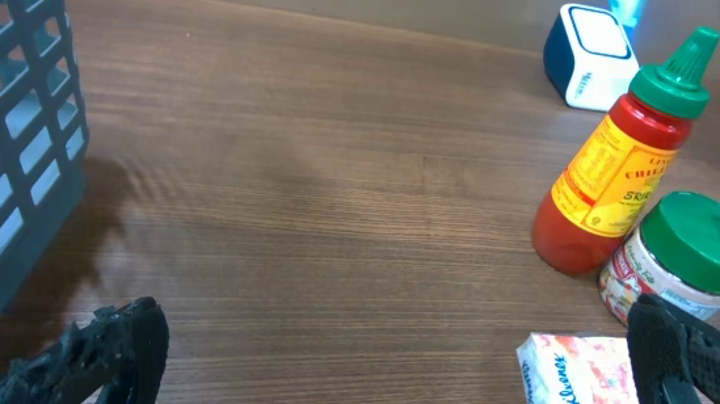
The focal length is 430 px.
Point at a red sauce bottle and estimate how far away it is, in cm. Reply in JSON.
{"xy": [597, 198], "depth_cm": 27.4}
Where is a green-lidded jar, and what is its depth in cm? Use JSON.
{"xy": [690, 259], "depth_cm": 24.2}
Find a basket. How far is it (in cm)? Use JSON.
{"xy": [37, 130], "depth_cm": 21.5}
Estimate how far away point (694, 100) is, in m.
0.230
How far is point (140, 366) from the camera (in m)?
0.083
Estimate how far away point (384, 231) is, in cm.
31.9
